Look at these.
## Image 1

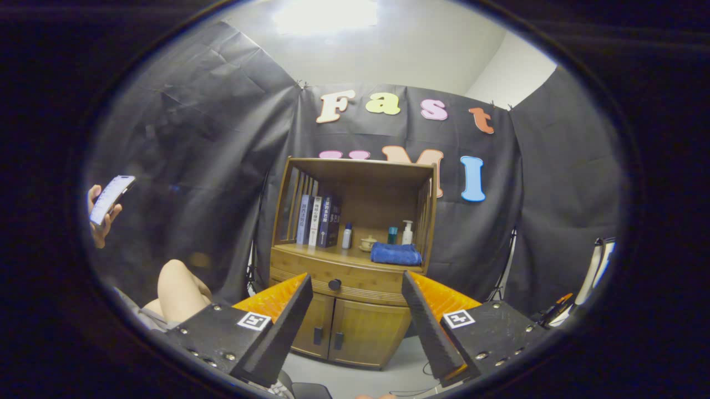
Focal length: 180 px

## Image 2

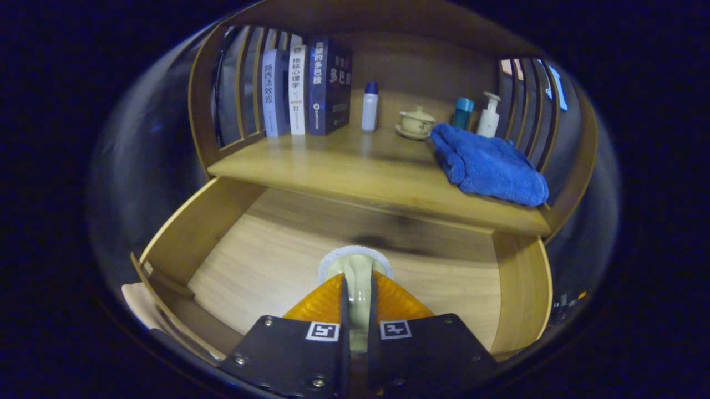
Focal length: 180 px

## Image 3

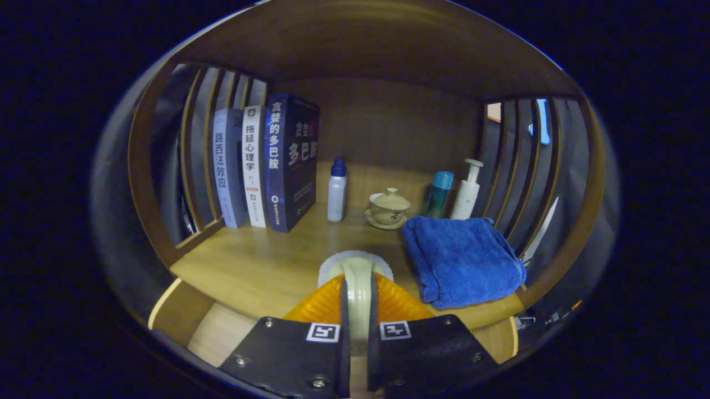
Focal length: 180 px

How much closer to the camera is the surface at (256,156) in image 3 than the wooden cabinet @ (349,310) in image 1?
27.7 cm
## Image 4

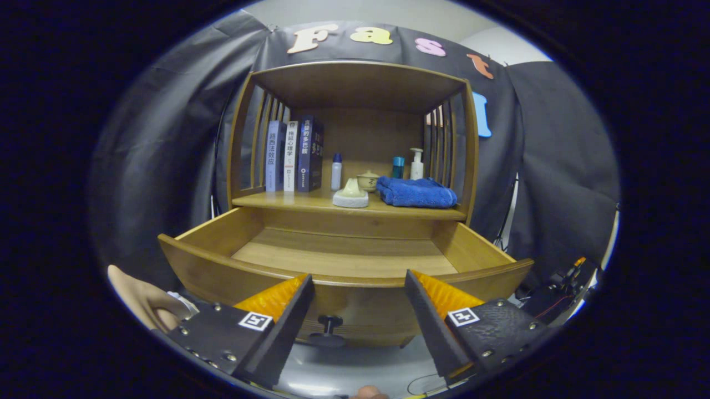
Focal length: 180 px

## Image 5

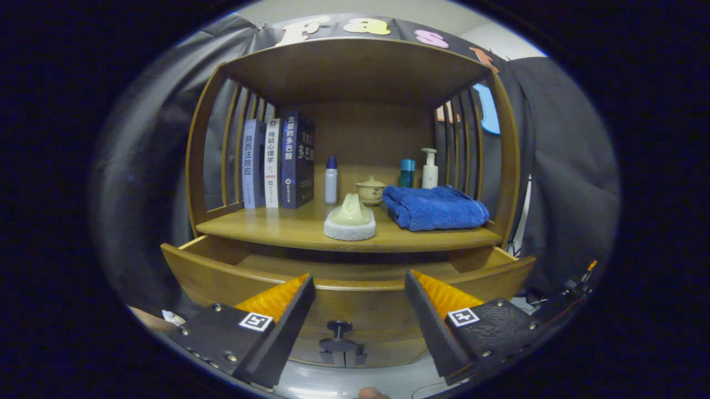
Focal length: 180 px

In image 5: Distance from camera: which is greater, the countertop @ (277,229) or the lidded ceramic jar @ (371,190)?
The lidded ceramic jar
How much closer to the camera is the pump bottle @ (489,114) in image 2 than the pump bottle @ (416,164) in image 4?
31.4 cm
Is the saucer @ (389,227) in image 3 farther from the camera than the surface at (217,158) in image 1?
No
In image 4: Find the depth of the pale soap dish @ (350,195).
~35.5 cm
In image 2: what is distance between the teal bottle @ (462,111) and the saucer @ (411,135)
~14.0 cm
